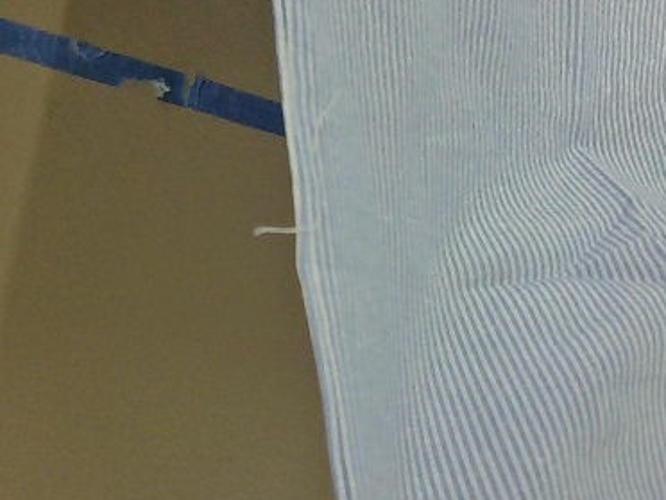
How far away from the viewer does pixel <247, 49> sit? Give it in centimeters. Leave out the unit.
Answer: 25.2
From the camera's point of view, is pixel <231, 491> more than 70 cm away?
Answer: No.
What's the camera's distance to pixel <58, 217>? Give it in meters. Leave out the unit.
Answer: 0.251
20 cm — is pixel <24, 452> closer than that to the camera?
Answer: No.
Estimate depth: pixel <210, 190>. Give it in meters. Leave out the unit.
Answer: 0.260
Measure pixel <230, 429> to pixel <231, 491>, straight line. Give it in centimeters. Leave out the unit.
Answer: 2.3
